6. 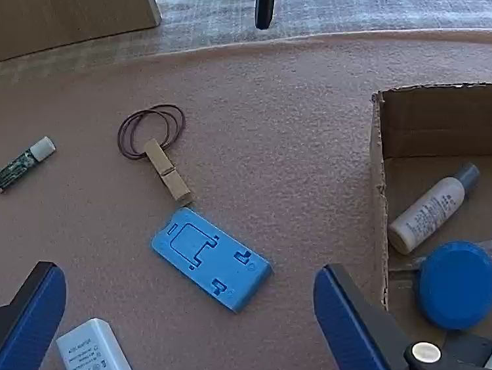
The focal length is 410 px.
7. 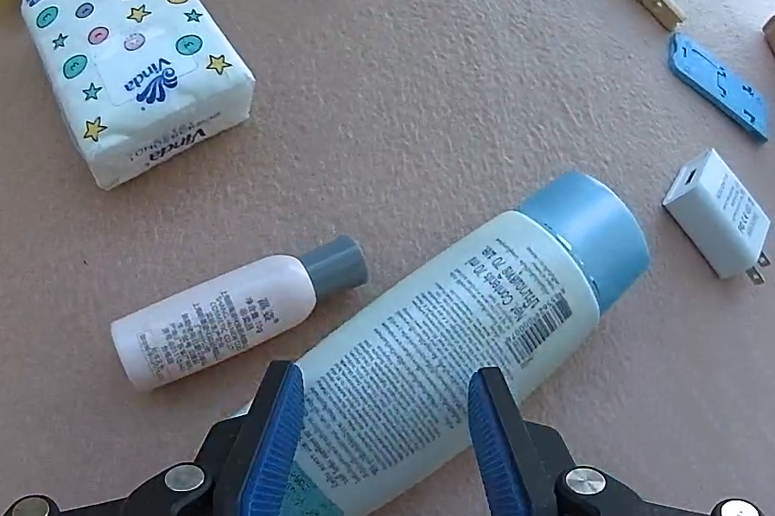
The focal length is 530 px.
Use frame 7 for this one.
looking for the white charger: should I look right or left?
right
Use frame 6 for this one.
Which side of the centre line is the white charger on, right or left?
left
